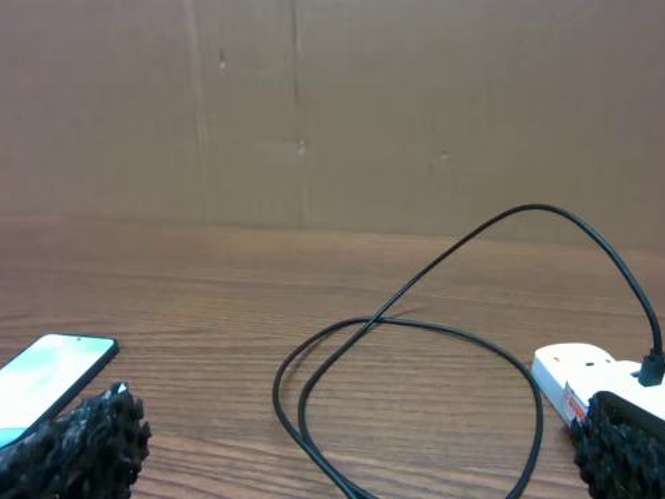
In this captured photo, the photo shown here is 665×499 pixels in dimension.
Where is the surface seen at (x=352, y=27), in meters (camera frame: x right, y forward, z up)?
(0.025, 0.541, 0.269)

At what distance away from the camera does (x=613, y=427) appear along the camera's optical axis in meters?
0.080

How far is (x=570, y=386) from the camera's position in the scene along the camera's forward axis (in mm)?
287

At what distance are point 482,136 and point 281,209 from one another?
29.4 cm

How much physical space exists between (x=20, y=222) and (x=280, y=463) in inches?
24.35

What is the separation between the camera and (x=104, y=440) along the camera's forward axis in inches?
3.29

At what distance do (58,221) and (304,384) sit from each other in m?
0.539

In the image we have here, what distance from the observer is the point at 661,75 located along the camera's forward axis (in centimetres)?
48.6

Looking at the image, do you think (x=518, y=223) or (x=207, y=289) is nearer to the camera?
(x=207, y=289)

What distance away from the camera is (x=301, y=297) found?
49.1 centimetres

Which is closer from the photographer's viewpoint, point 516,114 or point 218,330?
point 218,330

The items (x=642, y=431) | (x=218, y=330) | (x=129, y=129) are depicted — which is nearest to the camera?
(x=642, y=431)

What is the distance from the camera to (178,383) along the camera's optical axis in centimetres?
37.6

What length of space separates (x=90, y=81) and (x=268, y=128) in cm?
25.5

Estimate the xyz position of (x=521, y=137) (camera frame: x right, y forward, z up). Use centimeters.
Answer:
(23.9, 54.8, 14.1)

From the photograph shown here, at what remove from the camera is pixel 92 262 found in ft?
1.901

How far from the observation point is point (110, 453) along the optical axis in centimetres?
8.5

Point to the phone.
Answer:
(13,391)
